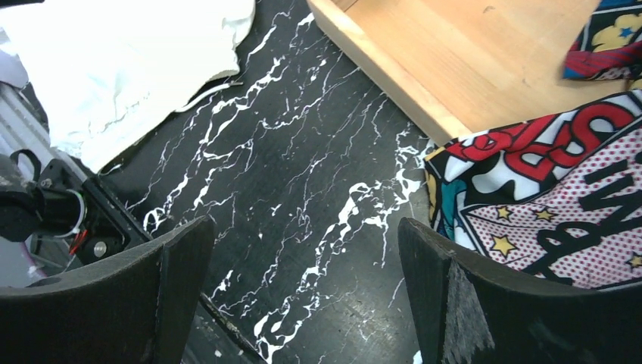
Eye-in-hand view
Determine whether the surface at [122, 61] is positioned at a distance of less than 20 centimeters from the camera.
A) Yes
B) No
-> B
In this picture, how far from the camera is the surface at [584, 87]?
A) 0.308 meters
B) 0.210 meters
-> A
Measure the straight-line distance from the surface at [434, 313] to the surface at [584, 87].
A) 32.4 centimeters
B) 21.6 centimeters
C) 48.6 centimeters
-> A
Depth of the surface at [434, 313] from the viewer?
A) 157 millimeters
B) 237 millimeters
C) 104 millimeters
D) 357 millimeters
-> C
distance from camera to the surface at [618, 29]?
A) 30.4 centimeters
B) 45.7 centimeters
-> A
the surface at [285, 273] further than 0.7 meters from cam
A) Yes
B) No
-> B
